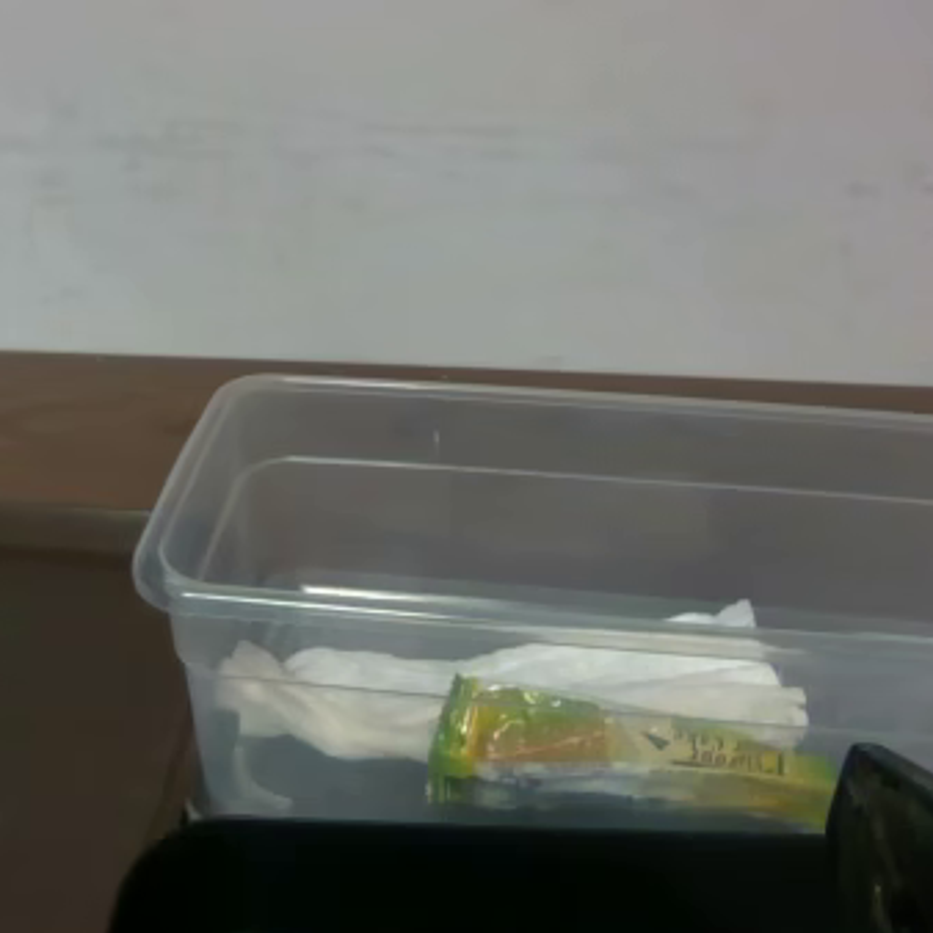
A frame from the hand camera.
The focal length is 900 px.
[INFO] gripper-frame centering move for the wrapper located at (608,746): 72 mm right, 118 mm down.
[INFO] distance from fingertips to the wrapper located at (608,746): 204 mm.
